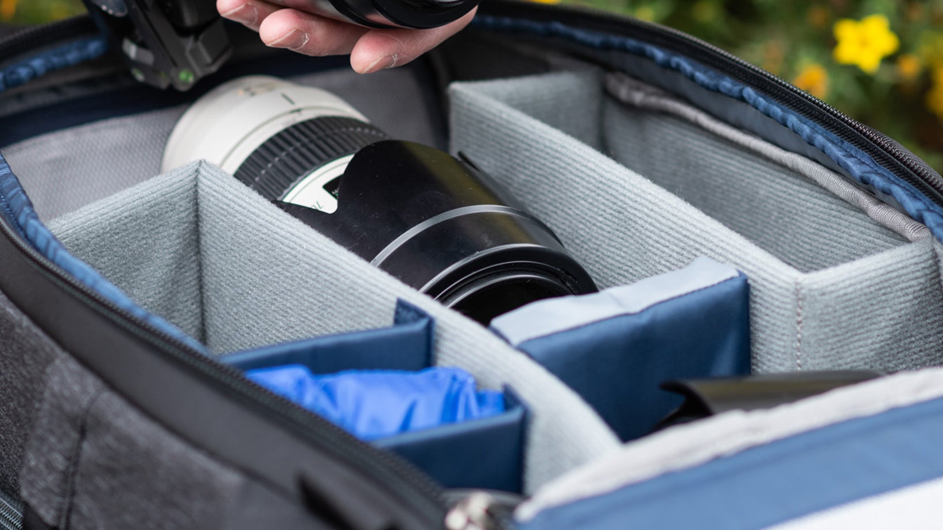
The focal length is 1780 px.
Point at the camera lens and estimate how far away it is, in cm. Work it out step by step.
Pixel: (379, 197)
Endpoints: (197, 104), (593, 289)
Span in pixels = sqrt((593 - 197)^2 + (289 - 104)^2) = 437 px
Actual span: about 15.2 cm
Distance = focal length * actual span / span in pixels = 1780 * 15.2 / 437 = 61.9 cm
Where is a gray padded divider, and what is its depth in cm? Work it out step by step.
Pixel: (299, 292)
Endpoints: (88, 205), (616, 439)
Span in pixels = sqrt((616 - 88)^2 + (439 - 205)^2) = 578 px
Actual span: about 20.1 cm
Distance = focal length * actual span / span in pixels = 1780 * 20.1 / 578 = 61.9 cm
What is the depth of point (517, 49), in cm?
76.6
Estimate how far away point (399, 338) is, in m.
0.55
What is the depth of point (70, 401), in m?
0.53
